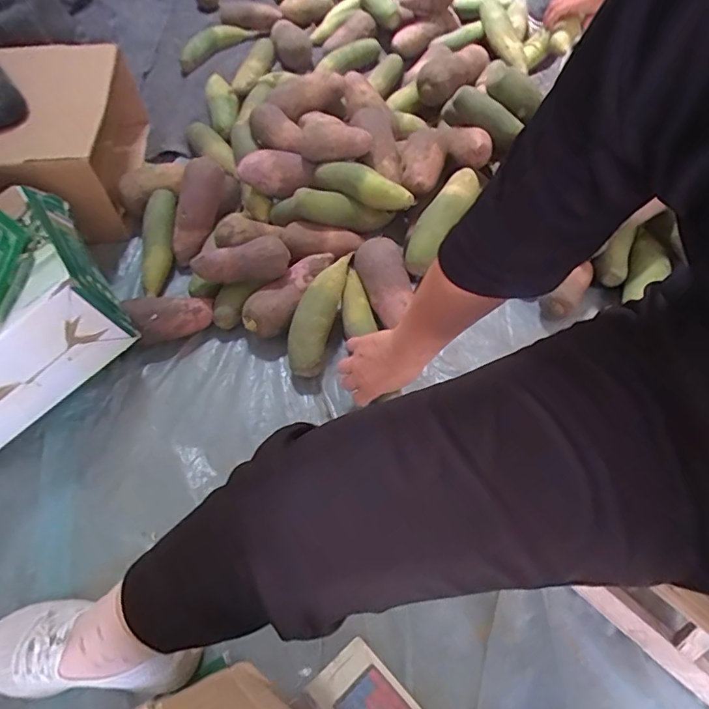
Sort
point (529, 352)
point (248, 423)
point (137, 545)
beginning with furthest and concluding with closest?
point (248, 423) > point (137, 545) > point (529, 352)

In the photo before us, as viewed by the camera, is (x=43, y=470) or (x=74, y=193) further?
(x=74, y=193)

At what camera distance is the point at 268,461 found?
0.949 ft

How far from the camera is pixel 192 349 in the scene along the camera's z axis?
30.76 inches

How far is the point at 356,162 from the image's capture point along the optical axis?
2.777 ft

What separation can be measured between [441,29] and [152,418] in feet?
3.686

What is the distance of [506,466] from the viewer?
0.294m

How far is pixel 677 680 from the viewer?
0.527 m

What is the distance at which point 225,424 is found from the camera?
71.5 cm

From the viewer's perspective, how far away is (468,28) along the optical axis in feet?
4.086

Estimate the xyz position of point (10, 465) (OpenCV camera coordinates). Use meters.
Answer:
(-0.468, 0.151, 0.682)

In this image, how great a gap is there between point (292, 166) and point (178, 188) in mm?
226

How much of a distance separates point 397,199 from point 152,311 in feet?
1.363

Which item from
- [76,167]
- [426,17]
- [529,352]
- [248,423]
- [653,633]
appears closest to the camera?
[529,352]

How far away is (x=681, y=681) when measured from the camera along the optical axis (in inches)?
20.16

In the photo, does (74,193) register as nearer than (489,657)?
No

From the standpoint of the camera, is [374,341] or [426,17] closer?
[374,341]

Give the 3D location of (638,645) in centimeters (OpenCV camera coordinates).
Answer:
(30.9, 31.7, 54.5)

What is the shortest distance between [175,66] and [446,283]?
126.1 centimetres

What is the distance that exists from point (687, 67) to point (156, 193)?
0.871 metres

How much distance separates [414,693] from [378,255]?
1.862ft

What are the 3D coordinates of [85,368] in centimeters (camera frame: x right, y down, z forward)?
(-36.2, 1.9, 67.4)

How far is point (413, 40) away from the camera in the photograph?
115.8cm
